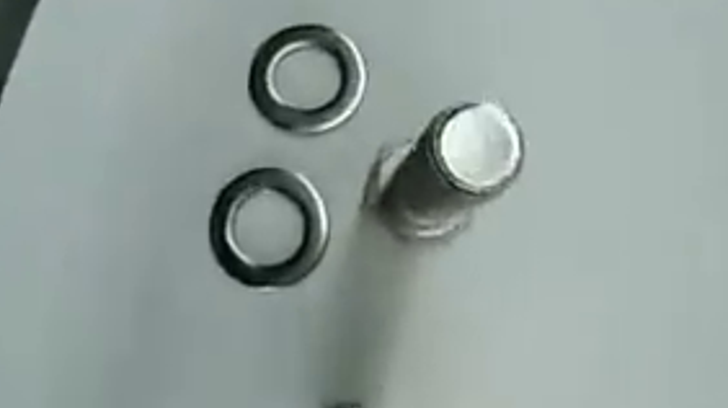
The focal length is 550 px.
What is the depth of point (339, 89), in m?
0.17
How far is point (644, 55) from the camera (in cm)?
16.6
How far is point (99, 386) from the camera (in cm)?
16.9
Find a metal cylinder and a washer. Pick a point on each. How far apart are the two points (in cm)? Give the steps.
Metal cylinder: at (429, 182), depth ≈ 10.8 cm
Washer: at (293, 40), depth ≈ 16.6 cm
Difference across the image ≈ 6.5 cm
Depth difference = 16.6 - 10.8 = 5.8 cm
Distance = √(difference across the image² + depth difference²) = √(6.5² + 5.8²) = 8.7 cm
